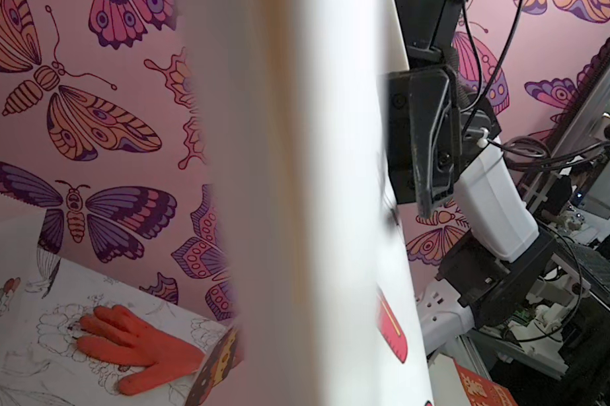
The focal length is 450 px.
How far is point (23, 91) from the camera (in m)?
0.650
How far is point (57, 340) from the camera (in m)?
0.581
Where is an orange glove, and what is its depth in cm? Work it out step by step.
Location: (122, 341)
Edges: (81, 326), (175, 379)
Size in pixels = √((175 − 81)² + (379 − 326)²) = 108 px
Real size ≈ 14.4 cm
Depth = focal length × real size ÷ size in pixels = 450 × 14.4 ÷ 108 = 60.0 cm
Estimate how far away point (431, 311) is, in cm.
53.8
